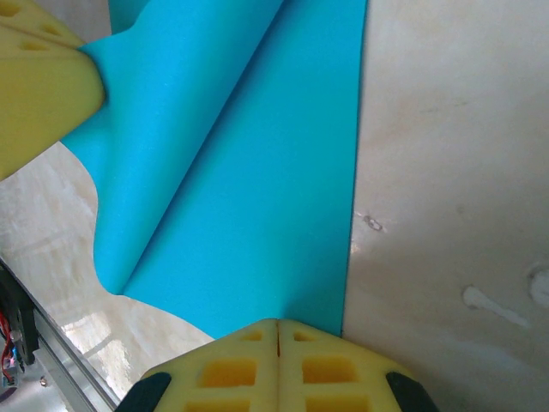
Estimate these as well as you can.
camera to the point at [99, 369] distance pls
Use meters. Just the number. 0.20
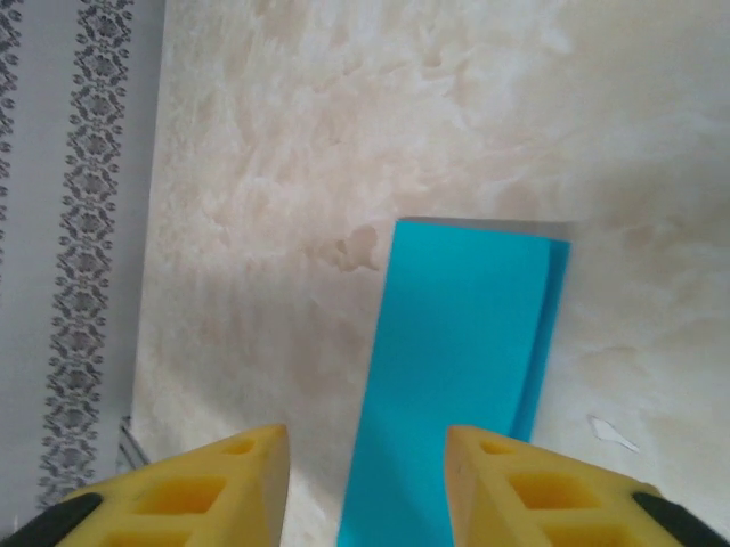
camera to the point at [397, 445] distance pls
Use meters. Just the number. 0.22
